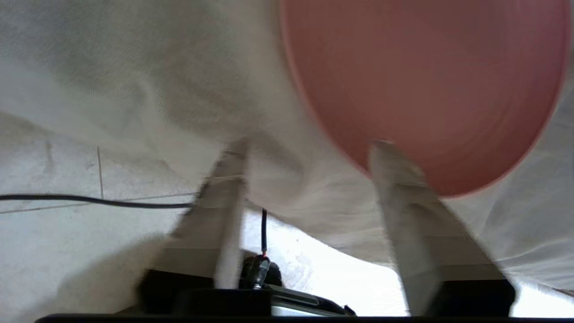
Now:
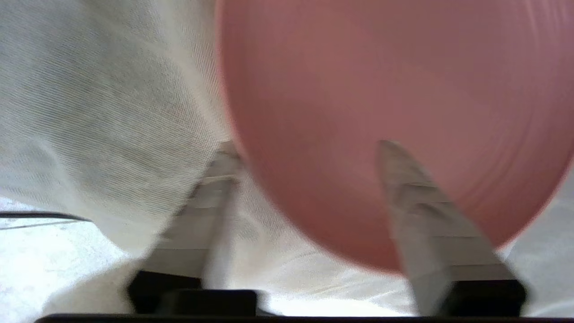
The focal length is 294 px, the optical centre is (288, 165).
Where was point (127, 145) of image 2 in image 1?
[200, 85]
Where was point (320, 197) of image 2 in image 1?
[348, 133]
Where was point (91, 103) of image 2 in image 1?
[176, 50]
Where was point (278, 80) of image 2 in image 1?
[316, 37]
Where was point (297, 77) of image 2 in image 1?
[330, 36]
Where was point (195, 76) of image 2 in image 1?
[254, 30]
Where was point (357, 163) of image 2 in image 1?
[376, 109]
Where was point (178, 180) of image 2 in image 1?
[237, 116]
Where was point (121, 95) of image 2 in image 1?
[198, 45]
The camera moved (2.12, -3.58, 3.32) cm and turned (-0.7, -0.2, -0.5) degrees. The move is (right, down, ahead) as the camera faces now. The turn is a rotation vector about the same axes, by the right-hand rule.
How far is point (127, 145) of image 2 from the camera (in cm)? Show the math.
In image 1: (200, 85)
Lens distortion: small
Corrected for the turn = (200, 85) rotated by (0.7, 0.2, 0.5) degrees = (202, 80)
Parallax in x = 202 − 127 = 75 px
Pixels from centre = 202 − 288 = -86 px
Depth = (focal length × move right − pixels from centre × move ahead) / parallax = (294 × 2.12 − (-86) × 3.32) / 75 = (623.28 − (-285.52)) / 75 = 908.8 / 75 = 12.1 cm
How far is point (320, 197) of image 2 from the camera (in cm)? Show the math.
In image 1: (348, 133)
Lens distortion: small
Corrected for the turn = (348, 133) rotated by (0.7, 0.2, 0.5) degrees = (349, 130)
Parallax in y = 130 − 197 = -67 px
Pixels from centre = 130 − 165 = -35 px
Depth = (focal length × move down − pixels from centre × move ahead) / parallax = (294 × (-3.58) − (-35) × 3.32) / (-67) = (-1052.52 − (-116.2)) / (-67) = -936.32 / (-67) = 14.0 cm
